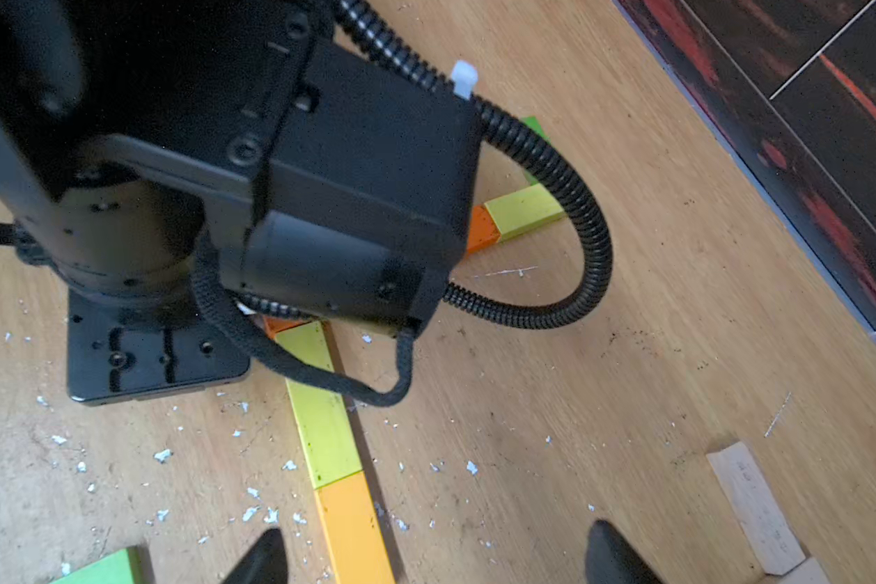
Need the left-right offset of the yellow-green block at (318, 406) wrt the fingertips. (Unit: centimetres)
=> Around 6.5 centimetres left.
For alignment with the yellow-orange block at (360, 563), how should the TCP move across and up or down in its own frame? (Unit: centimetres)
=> Go 3.6 centimetres left and 15.0 centimetres down.
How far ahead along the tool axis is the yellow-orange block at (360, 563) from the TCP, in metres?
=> 0.099 metres along the approach axis.
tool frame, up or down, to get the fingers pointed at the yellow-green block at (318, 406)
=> It's down in the gripper's frame.
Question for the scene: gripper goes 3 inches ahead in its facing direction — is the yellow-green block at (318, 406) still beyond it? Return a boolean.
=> true
